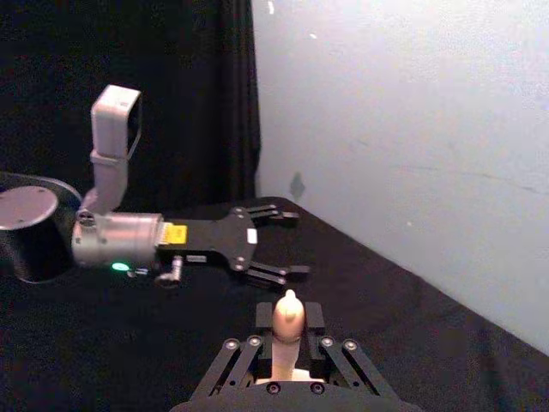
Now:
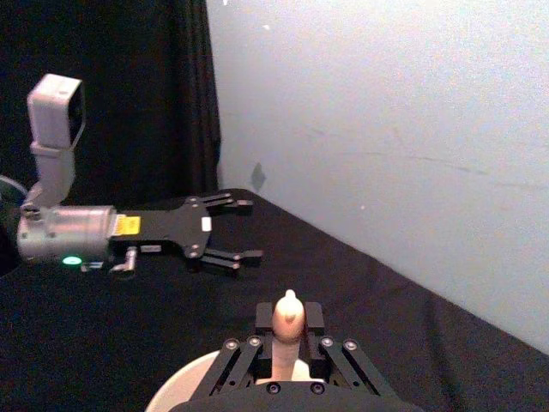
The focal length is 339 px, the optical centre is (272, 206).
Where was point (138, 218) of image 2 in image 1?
[184, 227]
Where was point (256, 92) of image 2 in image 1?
[299, 101]
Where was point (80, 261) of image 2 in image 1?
[127, 267]
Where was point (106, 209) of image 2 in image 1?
[155, 217]
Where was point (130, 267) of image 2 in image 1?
[176, 277]
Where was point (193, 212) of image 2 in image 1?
[239, 223]
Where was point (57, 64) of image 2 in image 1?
[110, 72]
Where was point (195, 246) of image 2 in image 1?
[241, 259]
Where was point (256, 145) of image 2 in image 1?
[296, 154]
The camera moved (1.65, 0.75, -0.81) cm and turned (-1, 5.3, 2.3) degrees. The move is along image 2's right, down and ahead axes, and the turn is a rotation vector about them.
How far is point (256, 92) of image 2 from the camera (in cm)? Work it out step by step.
In image 1: (299, 101)
Lens distortion: small
Without the rotation = (299, 101) rotated by (1, -5.3, -2.3) degrees = (263, 94)
Parallax in x = 263 - 256 = 7 px, too small to triangulate
Estimated depth: about 74.5 cm
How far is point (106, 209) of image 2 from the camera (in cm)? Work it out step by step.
In image 1: (155, 217)
Lens distortion: small
Without the rotation = (155, 217) rotated by (1, -5.3, -2.3) degrees = (119, 217)
Parallax in x = 119 - 106 = 13 px
Pixels from centre = 119 - 272 = -153 px
Depth = (focal length * move right - pixels from centre * move ahead) / parallax = (339 * 1.65 - (-153) * (-0.81)) / 13 = (559.35 - 123.93) / 13 = 435.42 / 13 = 33.5 cm
